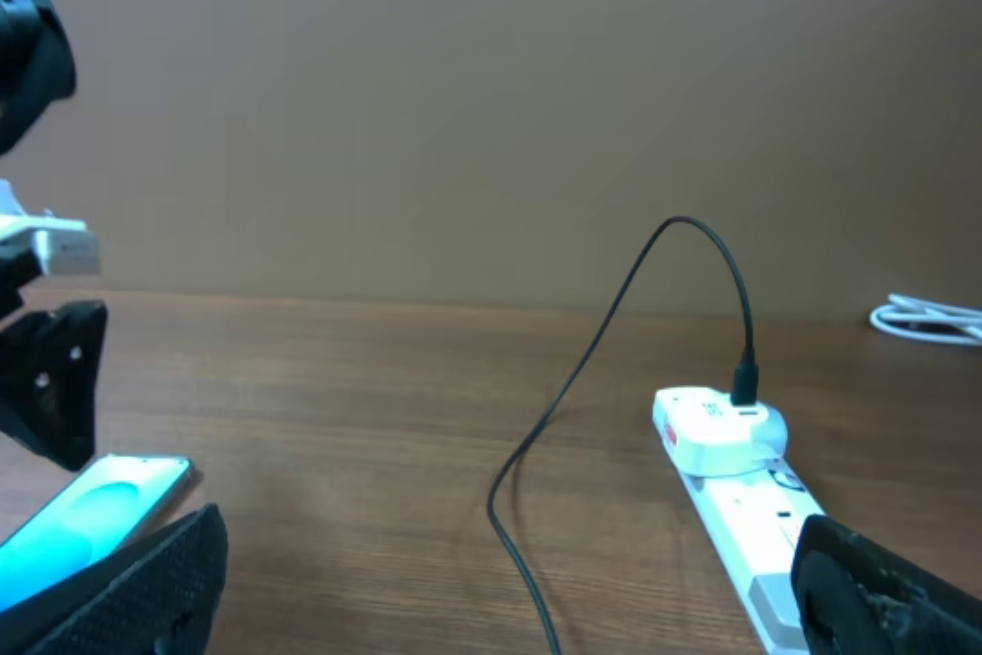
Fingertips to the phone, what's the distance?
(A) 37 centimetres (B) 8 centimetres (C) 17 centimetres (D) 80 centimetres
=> A
